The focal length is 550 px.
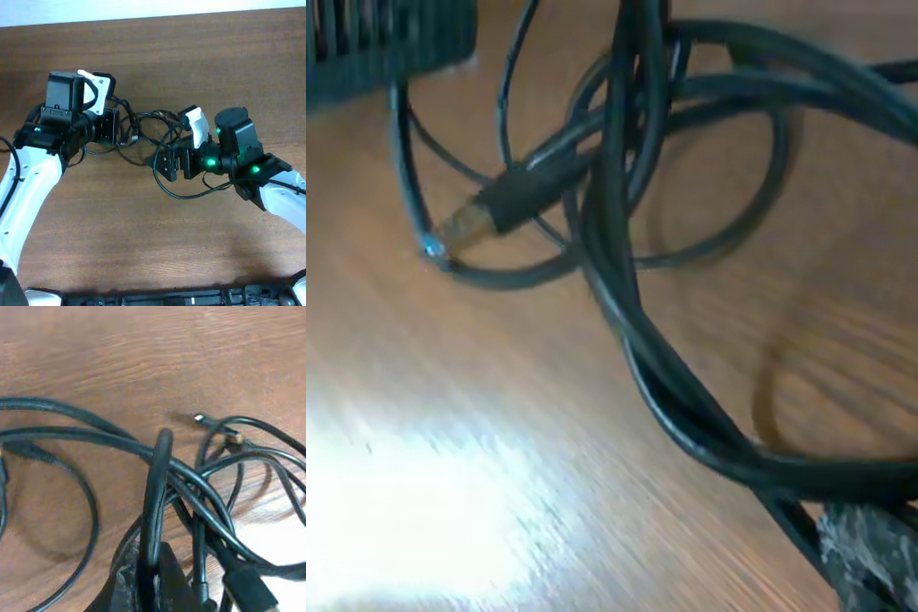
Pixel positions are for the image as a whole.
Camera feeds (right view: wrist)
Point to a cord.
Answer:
(699, 423)

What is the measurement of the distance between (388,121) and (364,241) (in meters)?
0.147

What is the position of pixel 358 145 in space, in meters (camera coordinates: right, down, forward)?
(-0.276, -0.174, 0.571)

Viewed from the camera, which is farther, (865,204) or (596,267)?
(865,204)

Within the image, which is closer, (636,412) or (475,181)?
(636,412)

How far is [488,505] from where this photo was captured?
11.31 inches

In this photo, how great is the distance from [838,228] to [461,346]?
22.7 centimetres

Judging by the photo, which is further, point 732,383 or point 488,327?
point 488,327

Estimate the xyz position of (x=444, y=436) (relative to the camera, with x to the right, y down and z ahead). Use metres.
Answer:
(-0.102, 0.079, 0.326)

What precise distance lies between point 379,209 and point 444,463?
27.2 cm

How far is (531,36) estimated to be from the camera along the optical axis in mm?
434

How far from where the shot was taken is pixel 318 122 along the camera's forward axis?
677mm

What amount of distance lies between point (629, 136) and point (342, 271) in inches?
17.37

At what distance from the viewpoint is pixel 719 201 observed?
0.272m

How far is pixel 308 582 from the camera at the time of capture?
0.354 m

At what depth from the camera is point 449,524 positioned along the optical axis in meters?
0.299

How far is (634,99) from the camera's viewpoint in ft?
0.416

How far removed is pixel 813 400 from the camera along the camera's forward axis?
0.706 feet
